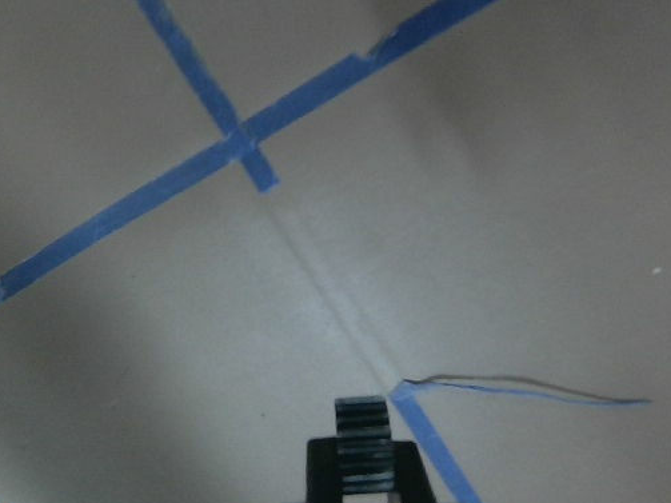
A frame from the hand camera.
What's the range from the camera to the surface at (x=328, y=206)? Tell me briefly.
About 24.5 cm from the camera.
What's the range from the camera to the surface at (x=572, y=367)? Tell me briefly.
About 25.7 cm from the camera.
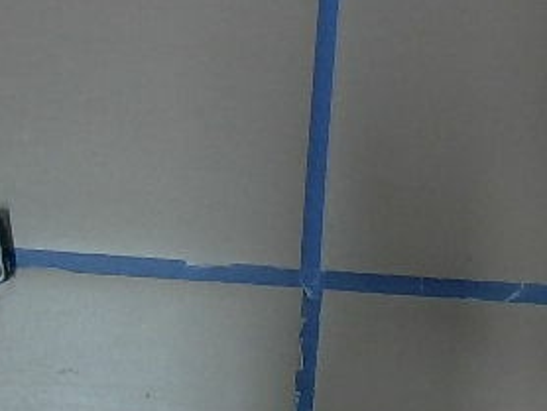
What's the range from the camera to the surface at (x=185, y=352)? Tell me briefly.
About 45.6 cm from the camera.
What's the range from the camera to the surface at (x=260, y=183)? Tell me briefly.
About 46.0 cm from the camera.
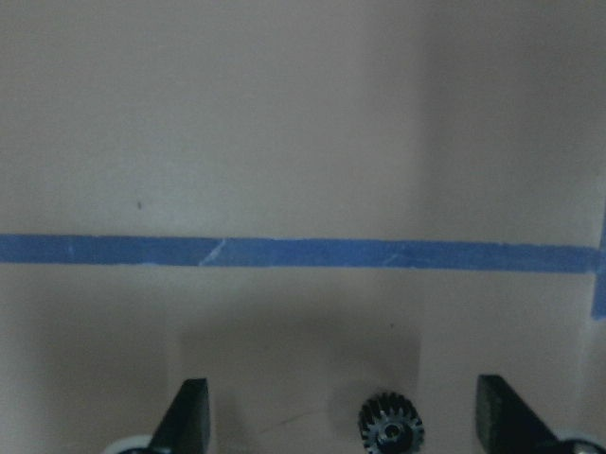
What's the range from the camera to the surface at (x=55, y=98)? Tell me briefly.
About 14.2 cm from the camera.
What's the range from the camera to the surface at (x=170, y=346)? Tell me briefly.
About 15.5 cm from the camera.
